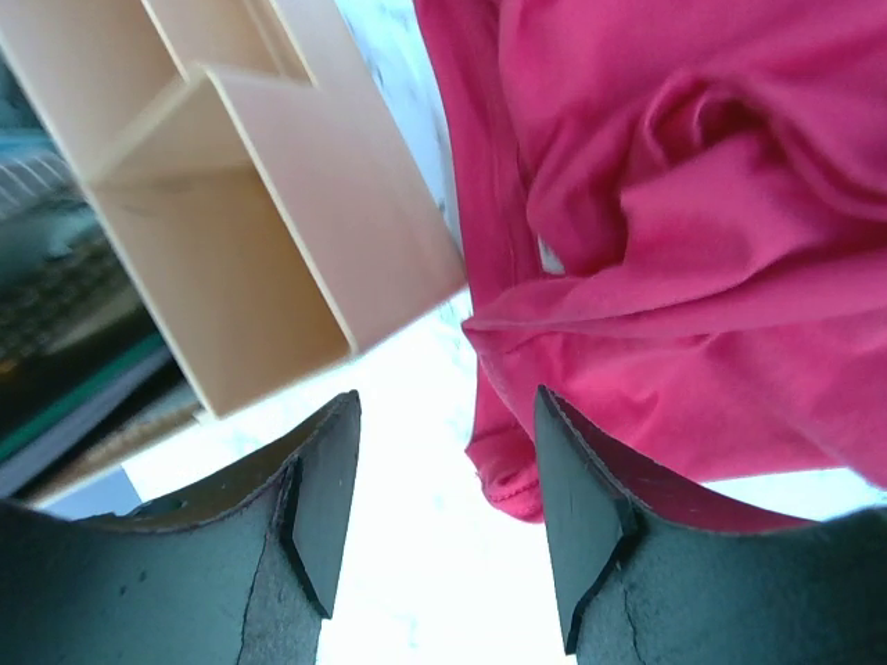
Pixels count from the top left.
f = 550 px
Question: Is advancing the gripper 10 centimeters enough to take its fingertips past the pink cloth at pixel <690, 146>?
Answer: Yep.

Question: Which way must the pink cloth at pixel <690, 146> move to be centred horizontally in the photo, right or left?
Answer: Left.

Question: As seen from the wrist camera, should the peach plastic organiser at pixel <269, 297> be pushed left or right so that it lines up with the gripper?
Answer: Right.

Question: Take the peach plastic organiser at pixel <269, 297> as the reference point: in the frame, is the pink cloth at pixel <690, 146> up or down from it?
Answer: Up.

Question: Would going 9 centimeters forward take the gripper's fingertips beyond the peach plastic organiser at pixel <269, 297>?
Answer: Yep.

